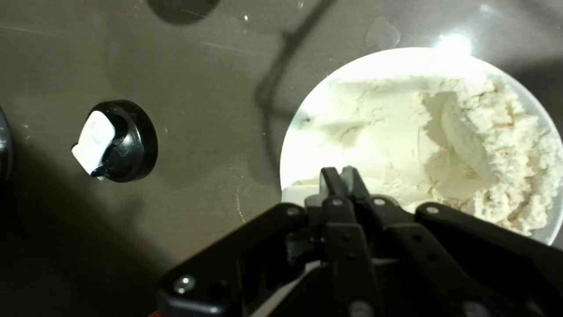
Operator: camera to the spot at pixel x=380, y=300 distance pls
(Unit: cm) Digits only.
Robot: 7.1
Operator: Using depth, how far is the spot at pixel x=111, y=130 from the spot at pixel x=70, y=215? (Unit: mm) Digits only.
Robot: 222
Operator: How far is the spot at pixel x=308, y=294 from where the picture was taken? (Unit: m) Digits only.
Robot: 0.084
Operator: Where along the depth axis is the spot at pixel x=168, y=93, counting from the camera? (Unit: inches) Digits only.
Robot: 13.8
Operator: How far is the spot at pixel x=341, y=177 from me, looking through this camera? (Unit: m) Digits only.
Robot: 0.161
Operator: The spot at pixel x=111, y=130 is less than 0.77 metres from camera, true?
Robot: Yes
